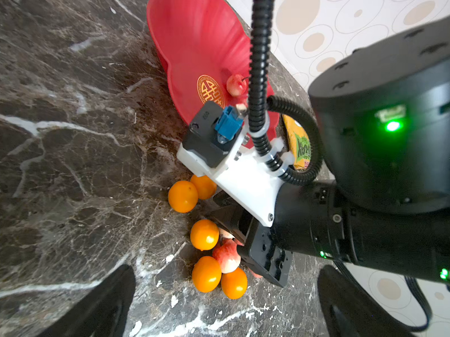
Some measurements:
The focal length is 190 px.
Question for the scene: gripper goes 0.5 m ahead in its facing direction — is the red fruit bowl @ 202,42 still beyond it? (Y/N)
N
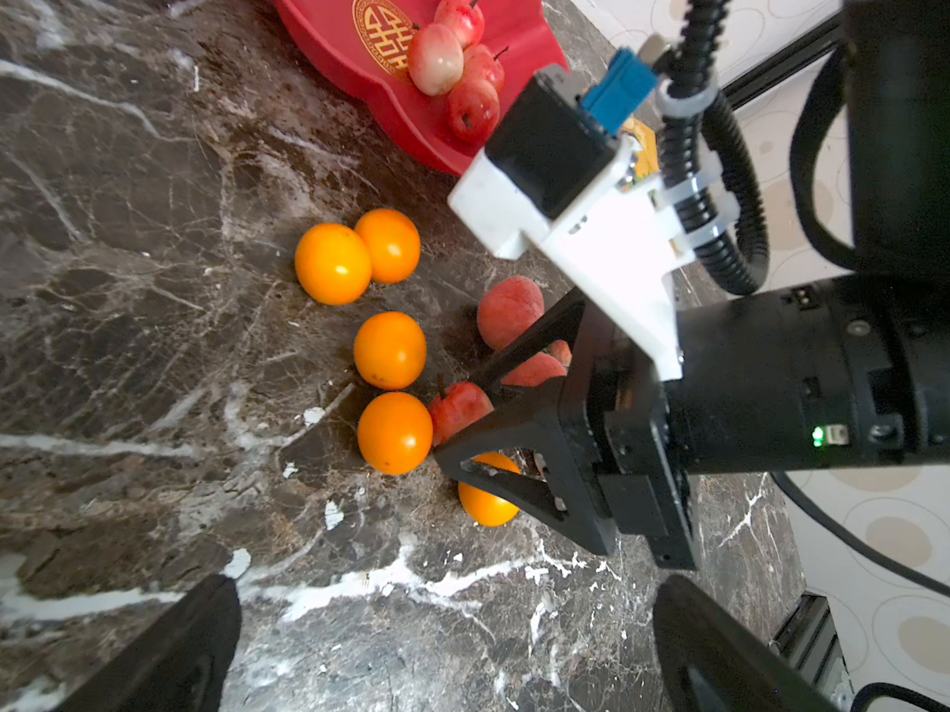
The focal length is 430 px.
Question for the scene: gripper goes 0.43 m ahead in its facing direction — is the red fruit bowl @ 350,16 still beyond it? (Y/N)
N
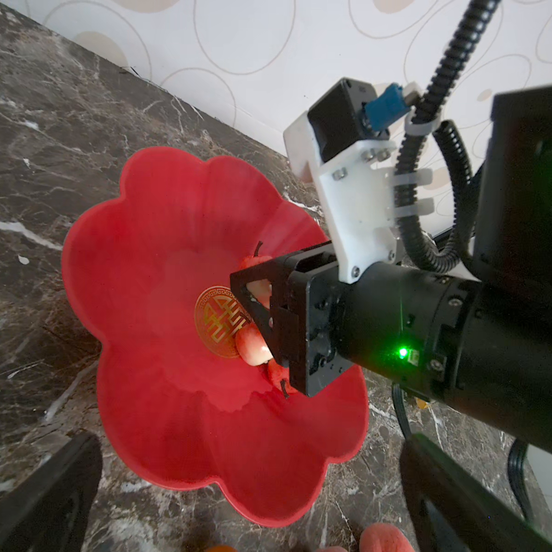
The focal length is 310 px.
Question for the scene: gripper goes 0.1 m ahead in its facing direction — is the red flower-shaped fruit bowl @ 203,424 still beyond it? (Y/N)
N
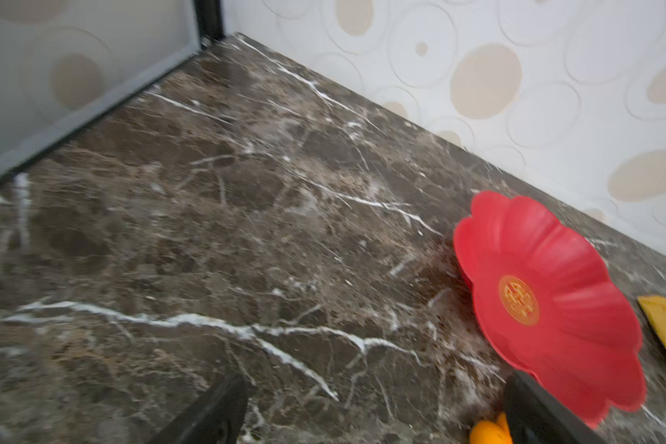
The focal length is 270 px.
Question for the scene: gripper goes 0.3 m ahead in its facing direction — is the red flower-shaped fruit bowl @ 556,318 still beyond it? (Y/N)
N
